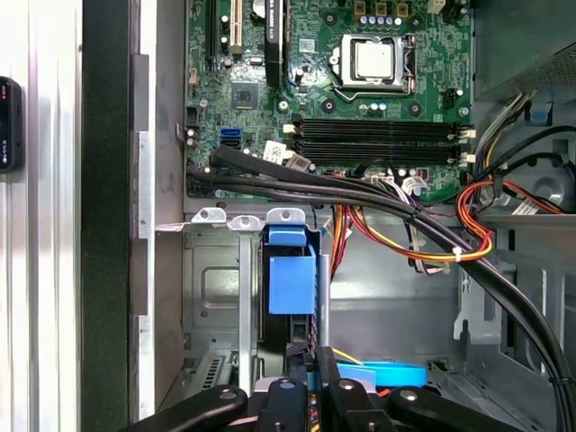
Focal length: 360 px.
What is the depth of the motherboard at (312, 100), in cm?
30.9
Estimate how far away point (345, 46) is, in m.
0.30
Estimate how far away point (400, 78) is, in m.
0.30
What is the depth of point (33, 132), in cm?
30.4
